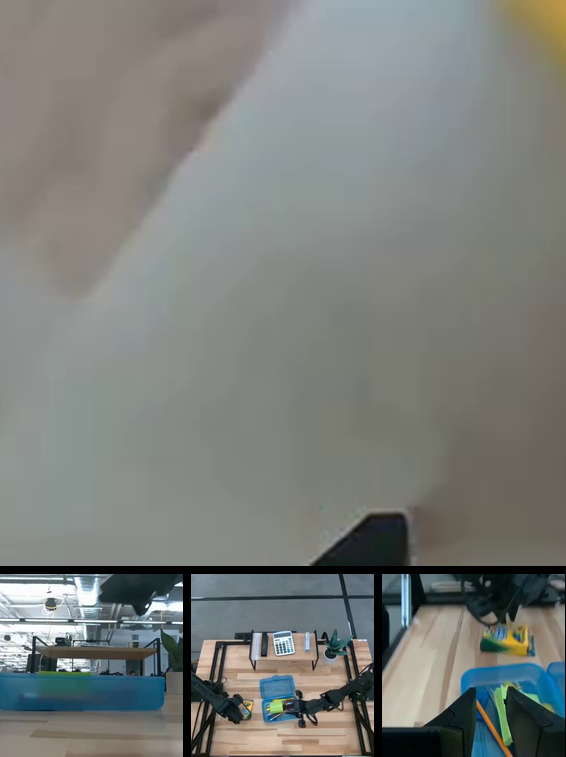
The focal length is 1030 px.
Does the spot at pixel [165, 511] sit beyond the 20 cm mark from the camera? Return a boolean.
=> False
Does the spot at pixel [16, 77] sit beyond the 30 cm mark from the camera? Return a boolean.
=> False
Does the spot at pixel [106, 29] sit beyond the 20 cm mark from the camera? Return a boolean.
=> False
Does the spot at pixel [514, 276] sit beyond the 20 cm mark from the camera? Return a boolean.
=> False
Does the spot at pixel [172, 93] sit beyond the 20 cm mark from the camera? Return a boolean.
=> False
